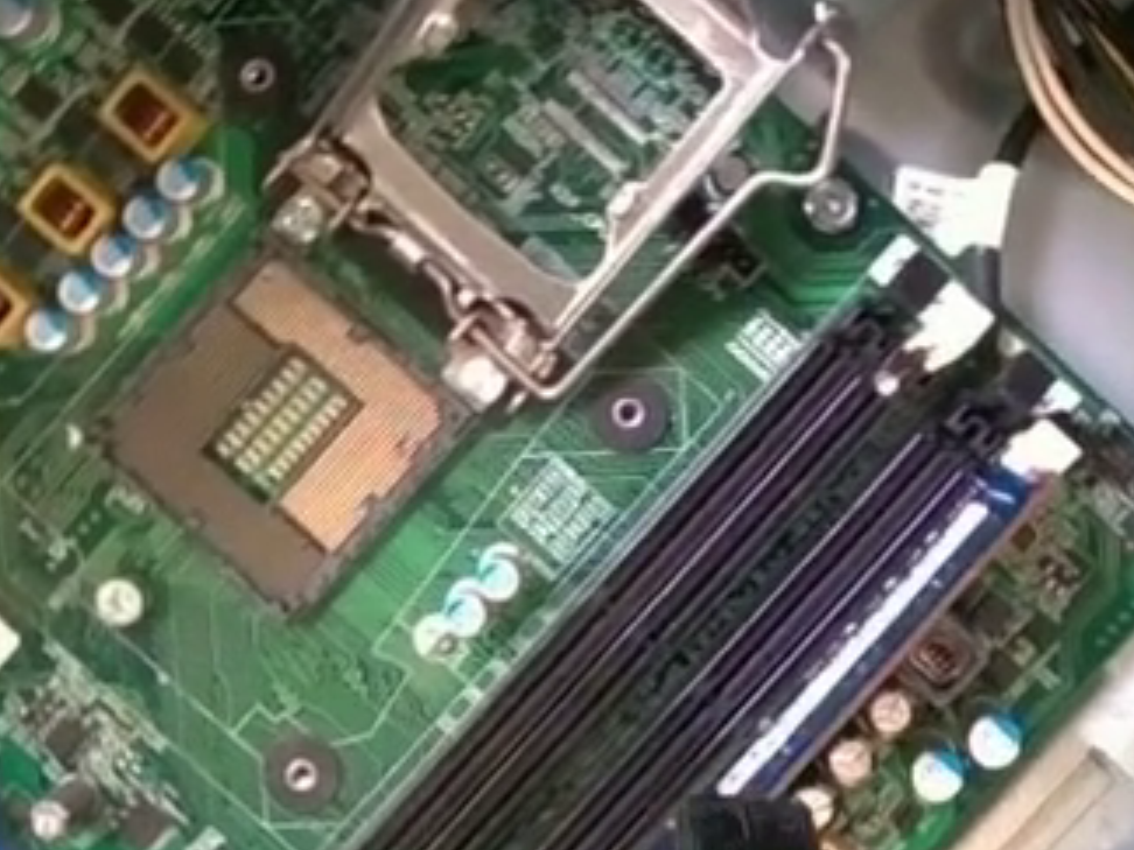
Input: Suppose the right side of the image were blacked out. Would the blue strip be hidden?
A: no
B: yes
Output: B: yes
Input: To pass between the blue strip and the empty CPU socket without going around either, which side of the empty CPU socket should the fingers skim past, right or left?
A: left
B: right
Output: B: right
Input: After a vertical flip of this frame, where would the empty CPU socket appear: right or left?
A: right
B: left
Output: B: left
